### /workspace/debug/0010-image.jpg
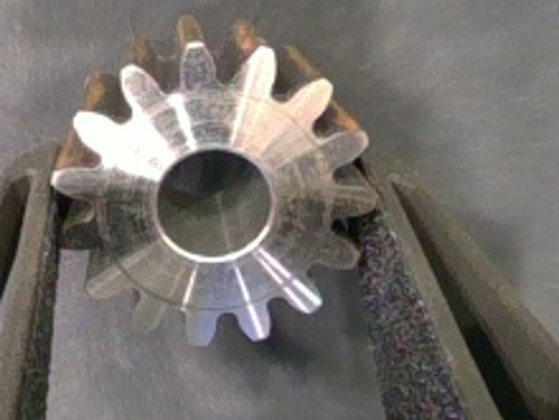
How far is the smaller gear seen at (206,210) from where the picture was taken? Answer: 11.3 centimeters
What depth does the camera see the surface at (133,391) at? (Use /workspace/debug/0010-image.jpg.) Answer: 15.9 centimeters
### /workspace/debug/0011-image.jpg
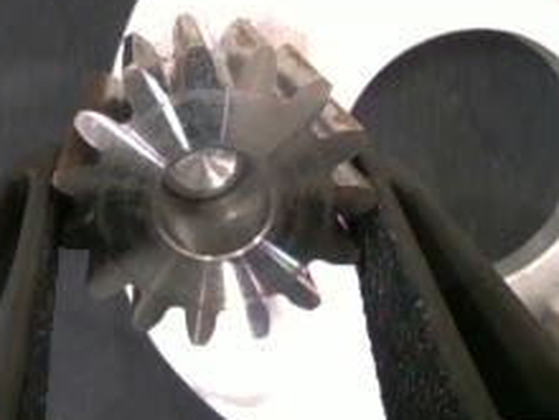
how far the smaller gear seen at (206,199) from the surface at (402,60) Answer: 6.7 centimeters
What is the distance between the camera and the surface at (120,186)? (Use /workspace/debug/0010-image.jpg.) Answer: 10.8 centimeters
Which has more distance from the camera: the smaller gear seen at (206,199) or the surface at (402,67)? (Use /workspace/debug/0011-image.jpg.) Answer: The surface at (402,67)
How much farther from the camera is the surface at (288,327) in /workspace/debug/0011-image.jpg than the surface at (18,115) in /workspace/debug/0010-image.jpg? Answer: 2.9 centimeters
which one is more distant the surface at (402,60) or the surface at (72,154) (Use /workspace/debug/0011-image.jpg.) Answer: The surface at (402,60)
